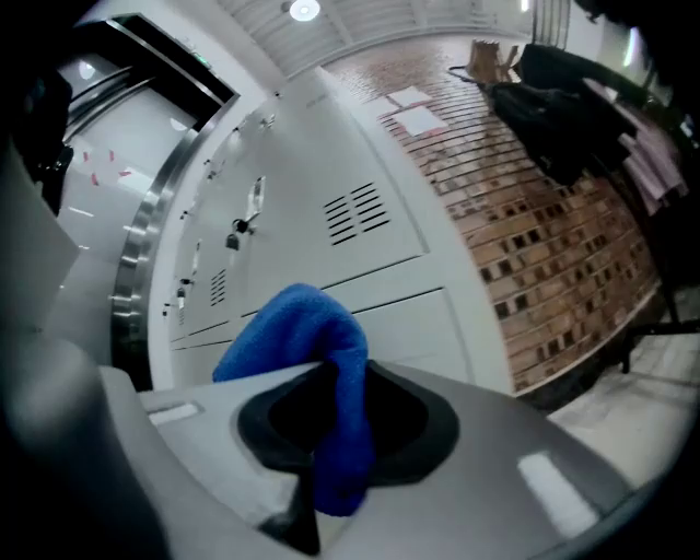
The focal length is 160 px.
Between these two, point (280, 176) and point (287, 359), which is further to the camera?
point (280, 176)

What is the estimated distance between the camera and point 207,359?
0.822 ft

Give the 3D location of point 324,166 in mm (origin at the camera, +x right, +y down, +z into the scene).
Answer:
(-38, -165, 215)

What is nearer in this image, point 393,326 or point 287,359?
point 287,359

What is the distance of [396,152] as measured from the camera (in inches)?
6.70

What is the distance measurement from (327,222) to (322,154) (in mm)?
140

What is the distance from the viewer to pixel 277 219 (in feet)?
0.748

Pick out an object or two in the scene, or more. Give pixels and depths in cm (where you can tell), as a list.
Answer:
- cloth (348, 383): 9.5 cm
- brick wall (547, 219)
- pale door (372, 260): 15.2 cm

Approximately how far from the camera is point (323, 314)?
3.81 inches

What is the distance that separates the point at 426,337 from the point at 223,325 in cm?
30.3

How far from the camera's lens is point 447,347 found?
0.111 m

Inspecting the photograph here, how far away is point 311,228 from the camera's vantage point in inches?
7.65

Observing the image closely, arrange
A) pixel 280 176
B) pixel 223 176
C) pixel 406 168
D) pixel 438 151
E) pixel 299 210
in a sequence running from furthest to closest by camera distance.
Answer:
pixel 438 151
pixel 223 176
pixel 280 176
pixel 299 210
pixel 406 168

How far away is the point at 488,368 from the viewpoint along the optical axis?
94mm

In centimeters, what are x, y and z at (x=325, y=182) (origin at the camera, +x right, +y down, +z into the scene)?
(-3.4, -13.2, 20.5)

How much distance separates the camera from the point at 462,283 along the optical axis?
11.6cm

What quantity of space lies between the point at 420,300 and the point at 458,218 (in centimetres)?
57.5

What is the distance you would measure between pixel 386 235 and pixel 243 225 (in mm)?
224
